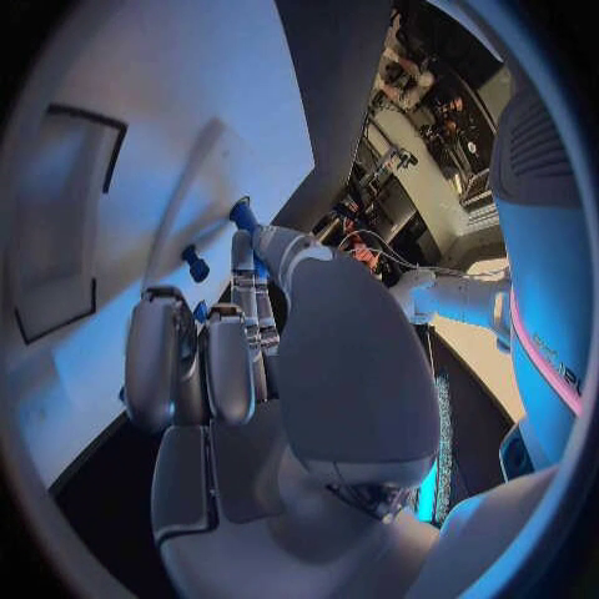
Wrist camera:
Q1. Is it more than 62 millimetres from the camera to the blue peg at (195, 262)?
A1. Yes.

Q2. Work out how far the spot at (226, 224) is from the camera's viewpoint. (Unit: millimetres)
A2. Approximately 130 millimetres.

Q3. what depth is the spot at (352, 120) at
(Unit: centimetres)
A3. Approximately 17 centimetres.

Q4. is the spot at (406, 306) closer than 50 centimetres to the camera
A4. Yes.

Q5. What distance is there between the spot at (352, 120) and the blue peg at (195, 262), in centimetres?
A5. Approximately 24 centimetres.

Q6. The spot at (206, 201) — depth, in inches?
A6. Approximately 4 inches.

